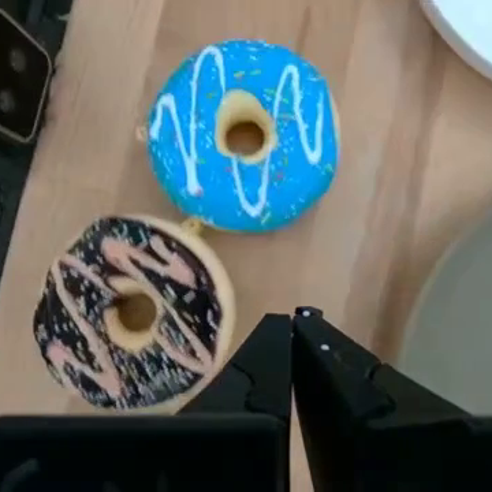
1. Tapping the dark brown drizzled donut near (122, 377) on its left side as the camera sees it: will that move the dark brown drizzled donut near (122, 377) away from the tiny blue donut near (242, 82)?
no
2. Which way should I push the dark brown drizzled donut near (122, 377) to get it closer to the tiny blue donut near (242, 82): right or left, from the camera's view?
right
